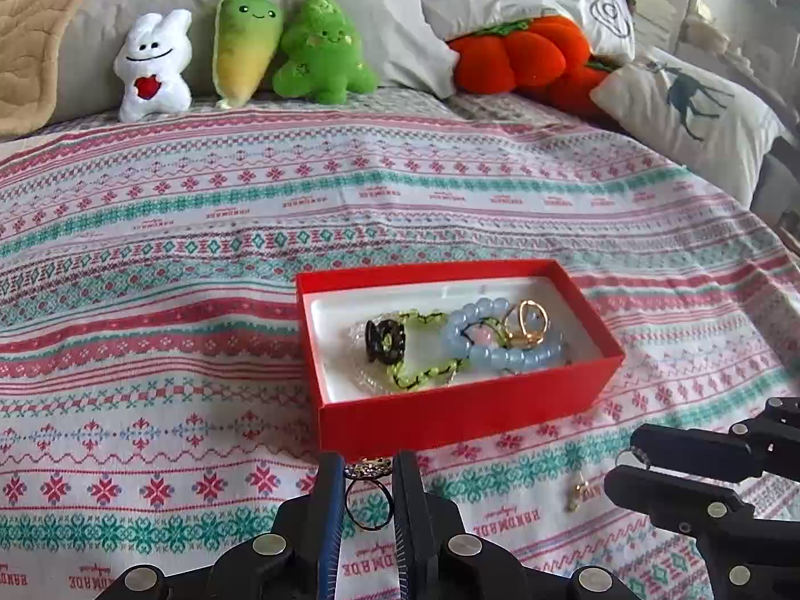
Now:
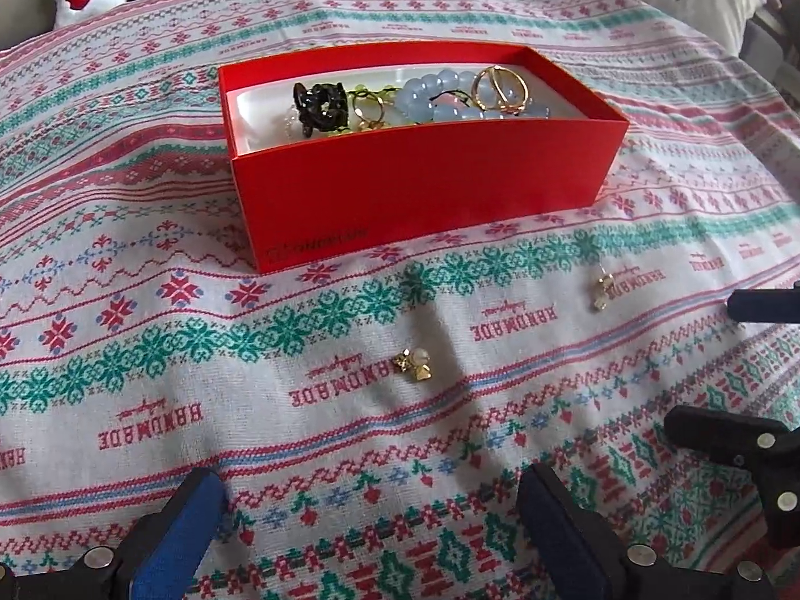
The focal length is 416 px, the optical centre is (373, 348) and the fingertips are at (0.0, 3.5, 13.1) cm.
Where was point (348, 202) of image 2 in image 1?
[398, 431]
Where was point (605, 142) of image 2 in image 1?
[603, 373]
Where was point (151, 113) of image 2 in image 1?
[225, 279]
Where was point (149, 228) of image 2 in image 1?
[234, 415]
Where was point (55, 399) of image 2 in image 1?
[159, 546]
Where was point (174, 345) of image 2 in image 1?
[262, 526]
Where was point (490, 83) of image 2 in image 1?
[517, 318]
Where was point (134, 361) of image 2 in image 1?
[229, 531]
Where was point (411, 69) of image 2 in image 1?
[455, 286]
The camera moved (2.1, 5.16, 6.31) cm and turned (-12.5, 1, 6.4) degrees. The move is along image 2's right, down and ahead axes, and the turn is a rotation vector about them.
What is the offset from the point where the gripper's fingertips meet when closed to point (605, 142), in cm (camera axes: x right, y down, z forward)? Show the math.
In image 1: (603, 373)
Lens distortion: too large to triangulate
Depth ≈ 16.4 cm
Right of the camera ≈ 11.5 cm
Down from the camera ≈ -10.2 cm
From the fingertips = (right, down, depth) − fingertips = (11.5, -10.2, 16.4) − (0.0, 3.5, 13.1) = (11.5, -13.7, 3.3) cm
Between the fingers? no
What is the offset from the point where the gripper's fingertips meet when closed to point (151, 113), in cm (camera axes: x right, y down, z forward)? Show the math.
In image 1: (225, 279)
Lens distortion: too large to triangulate
Depth ≈ 20.8 cm
Right of the camera ≈ -14.3 cm
Down from the camera ≈ -15.1 cm
From the fingertips = (right, down, depth) − fingertips = (-14.3, -15.1, 20.8) − (0.0, 3.5, 13.1) = (-14.3, -18.6, 7.7) cm
Between the fingers? no
